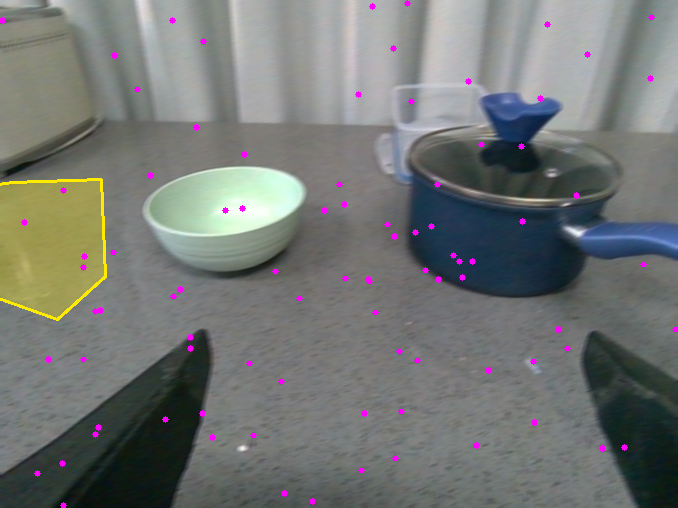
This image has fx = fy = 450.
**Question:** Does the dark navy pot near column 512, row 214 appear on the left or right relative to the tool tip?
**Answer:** Right.

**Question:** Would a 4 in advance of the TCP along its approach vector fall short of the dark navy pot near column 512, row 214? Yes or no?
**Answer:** Yes.

